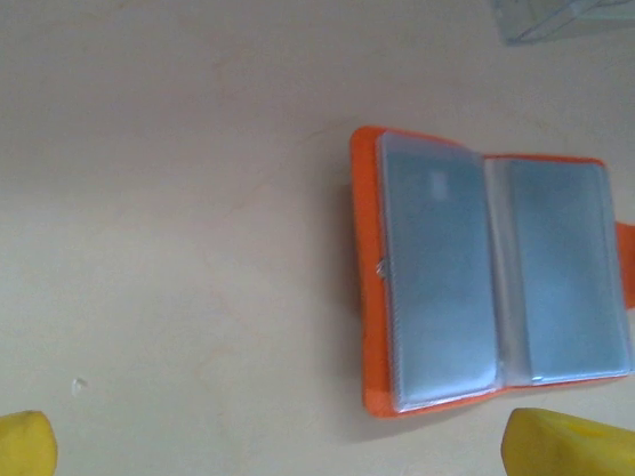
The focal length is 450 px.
How far should the end effector advance along its axis to be level with the orange cover seen at <364, 167>? Reply in plain English.
=> The axial distance from the jaws to the orange cover seen at <364, 167> is 87 mm.
Is the orange cover seen at <364, 167> leftwards compared to the claw? Answer yes or no.
=> no
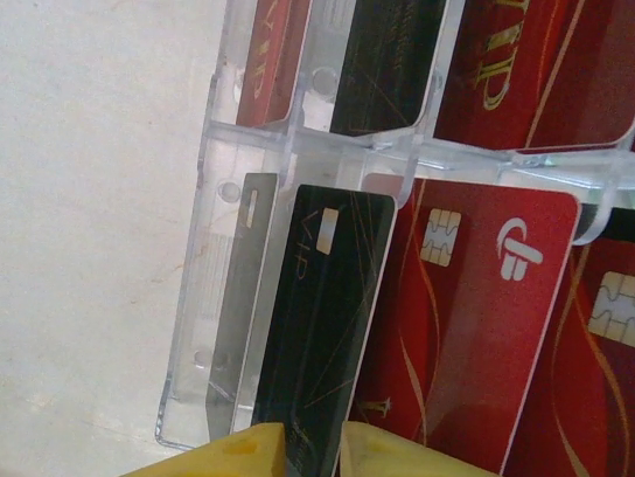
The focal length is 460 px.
How far should the end effector advance along its axis to be level with the black VIP credit card seen at <340, 228>? Reply in plain English.
=> The axial distance from the jaws to the black VIP credit card seen at <340, 228> is 28 mm.
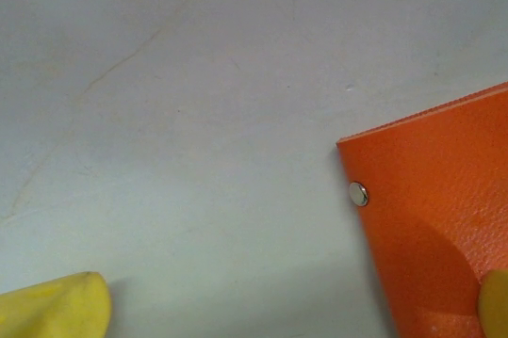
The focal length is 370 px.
How far should the end effector advance along its axis to be level with the silver button seen at <358, 193>? Reply in plain English.
=> The axial distance from the jaws to the silver button seen at <358, 193> is 10 mm.
